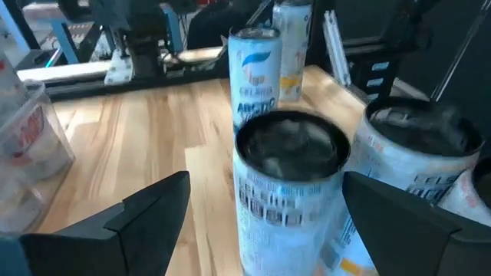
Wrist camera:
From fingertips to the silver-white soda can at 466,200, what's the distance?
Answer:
7.5 cm
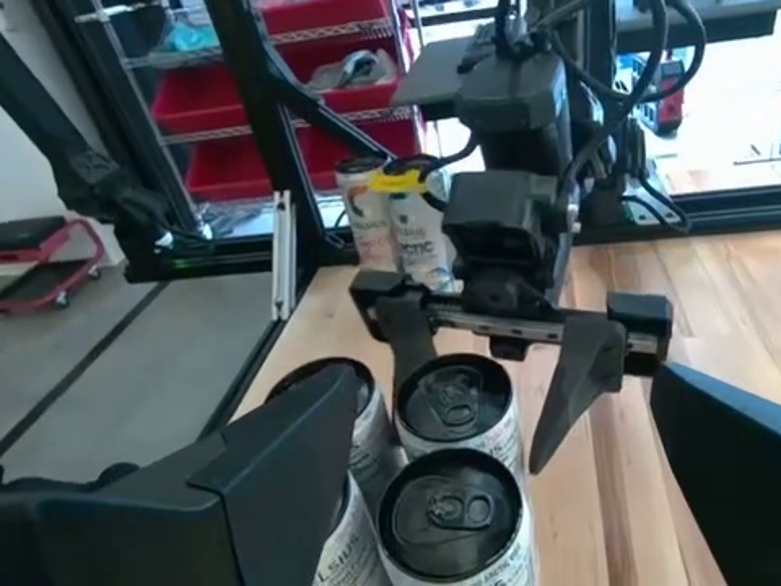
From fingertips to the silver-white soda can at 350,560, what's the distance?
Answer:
13.5 cm
